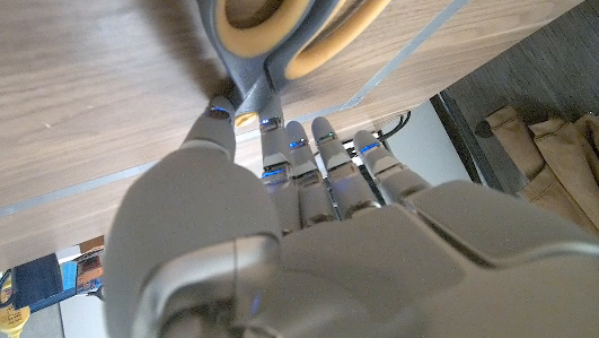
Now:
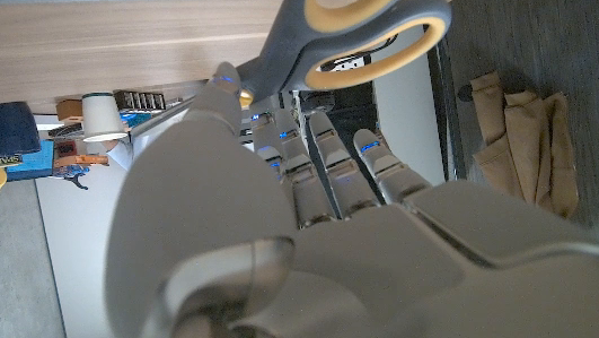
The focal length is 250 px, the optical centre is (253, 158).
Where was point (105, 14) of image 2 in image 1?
[121, 186]
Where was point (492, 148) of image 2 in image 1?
[537, 182]
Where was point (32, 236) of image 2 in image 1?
out of view
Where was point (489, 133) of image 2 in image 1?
[526, 167]
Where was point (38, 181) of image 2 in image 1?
[62, 303]
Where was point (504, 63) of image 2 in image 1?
[515, 96]
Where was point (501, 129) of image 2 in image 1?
[539, 160]
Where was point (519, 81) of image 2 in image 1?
[538, 110]
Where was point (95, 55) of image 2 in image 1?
[113, 211]
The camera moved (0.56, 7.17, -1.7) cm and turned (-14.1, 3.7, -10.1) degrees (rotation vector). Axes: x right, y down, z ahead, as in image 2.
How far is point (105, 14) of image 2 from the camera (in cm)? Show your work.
In image 1: (121, 186)
Lens distortion: small, but non-square pixels can throw off triangulation
Depth: about 24.3 cm
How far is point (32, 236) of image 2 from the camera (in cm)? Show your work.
In image 1: out of view, so can't triangulate
Depth: about 176.6 cm
